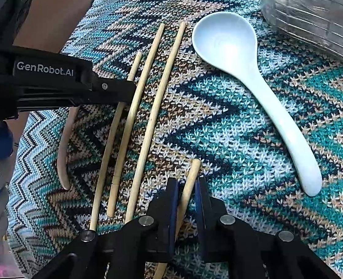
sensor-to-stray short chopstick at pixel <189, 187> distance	12.0 cm
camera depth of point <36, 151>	22.5 cm
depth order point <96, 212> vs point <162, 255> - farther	Point <96, 212>
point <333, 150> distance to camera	8.7 cm
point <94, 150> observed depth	16.8 cm
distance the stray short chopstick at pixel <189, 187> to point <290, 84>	10.0 cm
